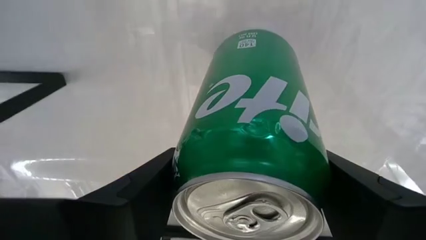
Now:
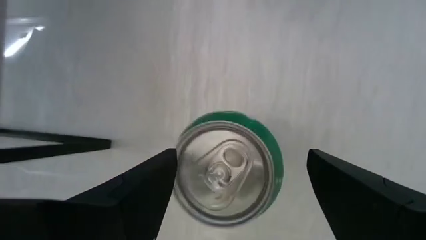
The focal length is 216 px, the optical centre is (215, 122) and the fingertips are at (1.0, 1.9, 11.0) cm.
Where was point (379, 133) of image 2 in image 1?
out of view
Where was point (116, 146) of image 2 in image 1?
[71, 80]
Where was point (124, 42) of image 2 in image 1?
out of view
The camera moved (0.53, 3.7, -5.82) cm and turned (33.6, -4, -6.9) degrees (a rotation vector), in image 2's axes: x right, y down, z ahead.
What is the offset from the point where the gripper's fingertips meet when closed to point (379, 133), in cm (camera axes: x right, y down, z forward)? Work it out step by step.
In image 1: out of view, so can't triangulate
Estimated depth ≈ 20.2 cm
Right of the camera ≈ 15.6 cm
Down from the camera ≈ 1.0 cm
From the fingertips = (right, down, depth) - fingertips = (15.6, 1.0, 20.2) - (1.0, 1.9, 11.0) = (14.6, -0.9, 9.2) cm
Between the fingers? no
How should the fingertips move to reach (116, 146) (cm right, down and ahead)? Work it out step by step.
In image 1: (71, 80)
Lens distortion: small
Without the rotation = (71, 80) rotated by (-33.6, 4, 6.9) degrees = (85, 194)
Disparity in y = 194 - 146 = 48 px
Pixels from centre = 194 - 122 = 72 px
Depth = (focal length · move down - pixels from centre · move ahead) / disparity = (216 · 3.7 - 72 · (-5.82)) / 48 = (799.2 - (-419.04)) / 48 = 1218.24 / 48 = 25.4 cm
Right of the camera = (x - centre x) · depth / focal length = (116 - 215) · 25.4 / 216 = -11.6 cm
Down from the camera = (y - centre y) · depth / focal length = (146 - 122) · 25.4 / 216 = 2.8 cm
From the fingertips = (right, down, depth) - fingertips = (-11.6, 2.8, 25.4) - (1.0, 1.9, 11.0) = (-12.6, 0.9, 14.4) cm
Between the fingers? no
